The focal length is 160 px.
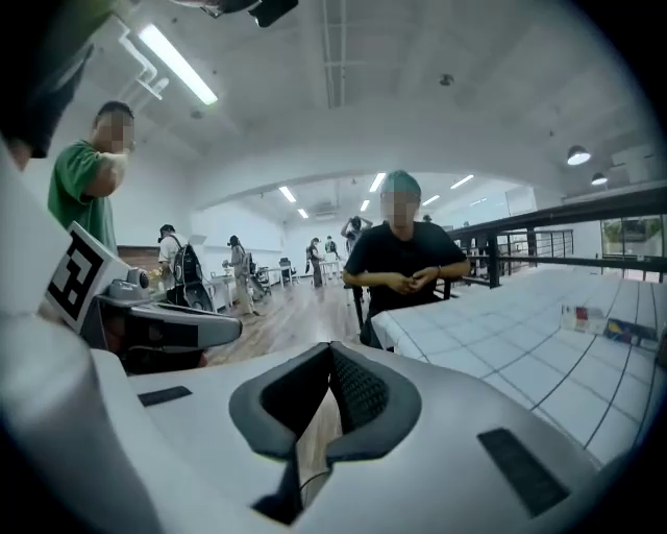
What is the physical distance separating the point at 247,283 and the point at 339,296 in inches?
76.68

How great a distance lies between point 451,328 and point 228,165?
128.31 inches

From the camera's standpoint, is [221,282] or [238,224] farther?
[238,224]

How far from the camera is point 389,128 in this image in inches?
78.70

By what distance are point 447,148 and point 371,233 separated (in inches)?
114.13

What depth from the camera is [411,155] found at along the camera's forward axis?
2097mm

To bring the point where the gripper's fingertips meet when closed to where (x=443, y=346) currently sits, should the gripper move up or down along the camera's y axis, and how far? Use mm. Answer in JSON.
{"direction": "down", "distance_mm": 73}

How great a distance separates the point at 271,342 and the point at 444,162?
12.460ft

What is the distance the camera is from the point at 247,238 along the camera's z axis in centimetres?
420.8

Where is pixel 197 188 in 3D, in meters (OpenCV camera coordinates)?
(-2.431, -1.372, 2.198)

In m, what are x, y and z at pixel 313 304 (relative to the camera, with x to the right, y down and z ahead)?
(-0.350, 0.820, 3.088)

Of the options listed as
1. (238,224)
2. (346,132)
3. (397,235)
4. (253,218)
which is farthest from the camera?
(253,218)

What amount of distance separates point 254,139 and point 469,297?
321.7cm

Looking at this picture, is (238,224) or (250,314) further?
(238,224)

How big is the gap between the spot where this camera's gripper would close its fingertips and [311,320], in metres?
2.294

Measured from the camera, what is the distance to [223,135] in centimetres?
193.4

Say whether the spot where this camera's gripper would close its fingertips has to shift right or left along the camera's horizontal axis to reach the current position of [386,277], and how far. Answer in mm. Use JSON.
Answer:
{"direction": "right", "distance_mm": 271}

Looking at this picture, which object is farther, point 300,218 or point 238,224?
point 300,218

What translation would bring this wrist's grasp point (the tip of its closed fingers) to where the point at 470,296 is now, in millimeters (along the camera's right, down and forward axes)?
(392, 39, 237)

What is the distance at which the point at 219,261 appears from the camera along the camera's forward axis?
3.127m

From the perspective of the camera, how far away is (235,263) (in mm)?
2778

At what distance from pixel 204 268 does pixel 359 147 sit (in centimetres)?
352.6

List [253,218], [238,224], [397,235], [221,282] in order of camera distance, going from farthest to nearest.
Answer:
1. [253,218]
2. [238,224]
3. [221,282]
4. [397,235]

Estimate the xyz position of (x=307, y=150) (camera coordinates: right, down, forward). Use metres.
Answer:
(-0.348, -1.735, 2.107)

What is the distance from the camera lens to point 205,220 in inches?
103.21

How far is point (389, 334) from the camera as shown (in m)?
0.304

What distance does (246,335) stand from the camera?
73.56 inches
